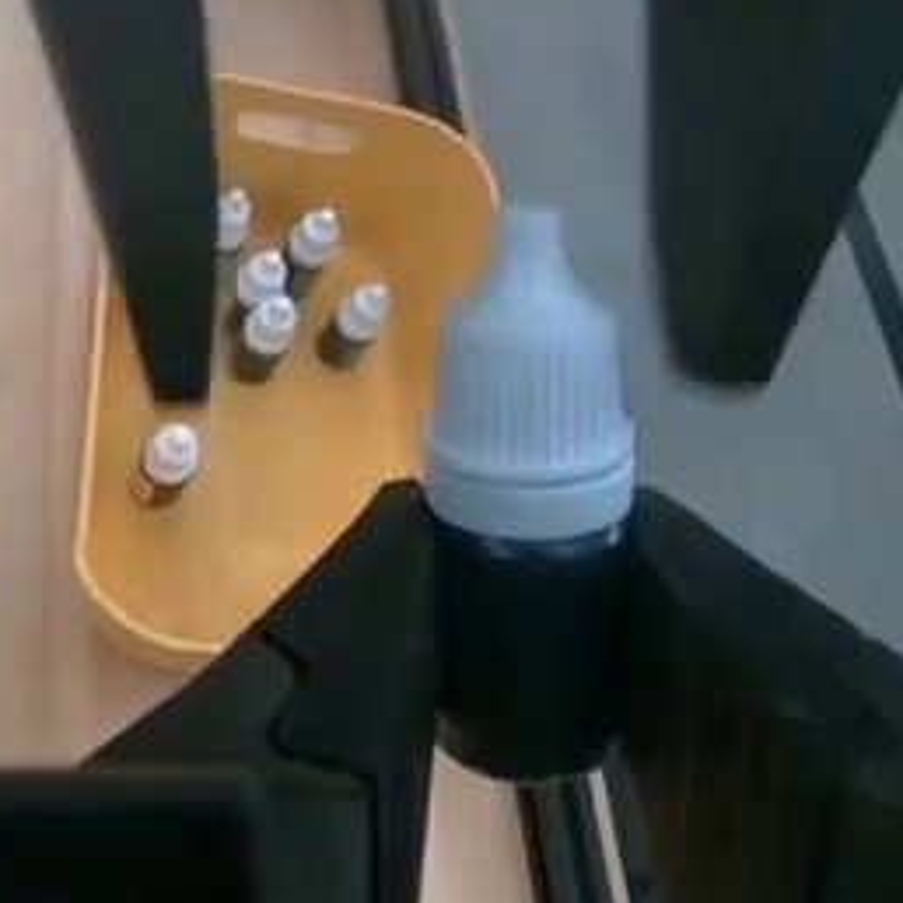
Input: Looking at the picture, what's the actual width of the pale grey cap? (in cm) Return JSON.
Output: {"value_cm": 1.6}
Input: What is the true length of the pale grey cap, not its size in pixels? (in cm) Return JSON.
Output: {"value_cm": 2.8}
